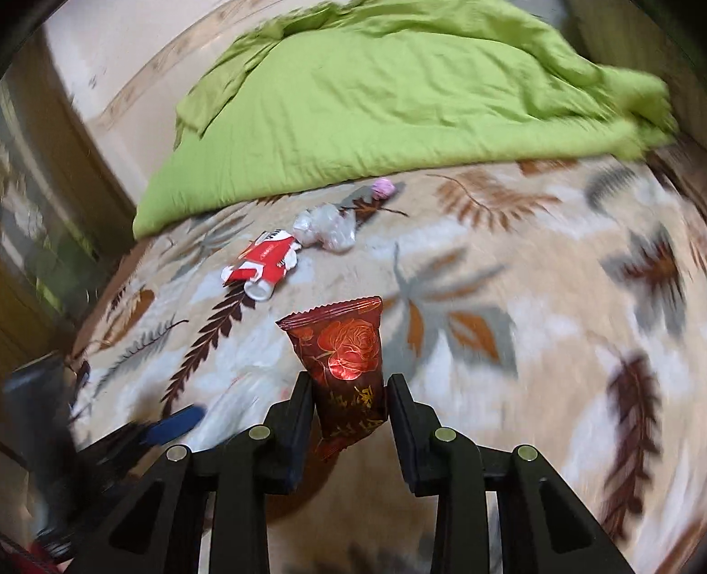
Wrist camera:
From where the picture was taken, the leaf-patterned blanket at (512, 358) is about 16 cm away.
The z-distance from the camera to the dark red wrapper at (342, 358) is 11 cm.
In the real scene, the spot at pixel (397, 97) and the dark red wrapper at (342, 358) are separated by 46 cm, point to point.
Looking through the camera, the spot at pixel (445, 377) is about 17 cm away.
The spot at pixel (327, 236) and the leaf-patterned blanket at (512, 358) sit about 21 cm from each other.
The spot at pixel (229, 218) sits 46 cm from the camera.
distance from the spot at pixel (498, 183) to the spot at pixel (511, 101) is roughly 23 cm
